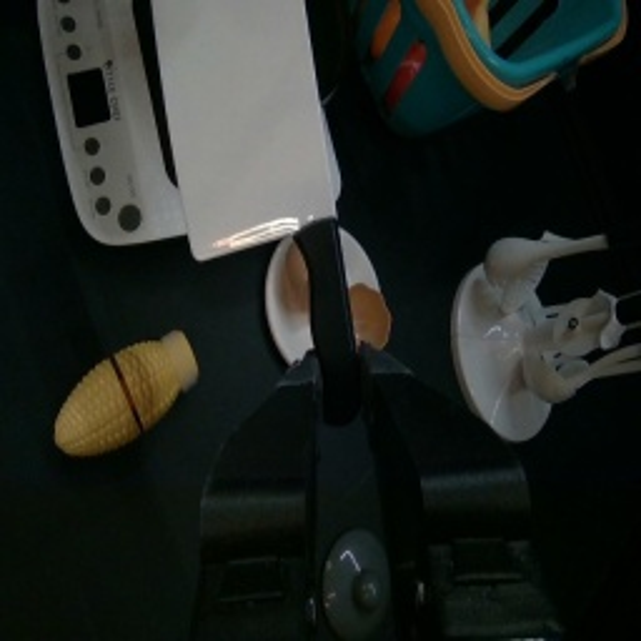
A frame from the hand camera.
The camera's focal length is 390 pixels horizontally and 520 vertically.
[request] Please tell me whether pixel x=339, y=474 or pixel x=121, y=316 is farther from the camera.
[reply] pixel x=339, y=474
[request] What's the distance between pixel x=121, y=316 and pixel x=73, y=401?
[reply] 5.6 cm
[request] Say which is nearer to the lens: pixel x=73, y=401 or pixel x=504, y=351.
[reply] pixel x=73, y=401
